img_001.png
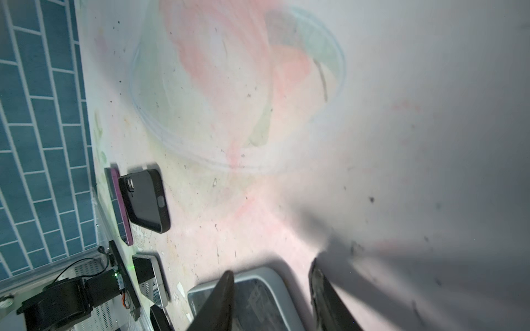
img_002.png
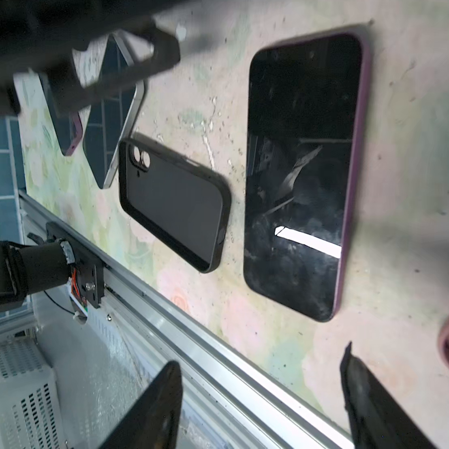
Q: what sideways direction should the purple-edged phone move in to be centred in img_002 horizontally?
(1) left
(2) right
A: (1) left
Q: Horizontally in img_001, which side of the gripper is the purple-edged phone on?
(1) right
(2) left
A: (2) left
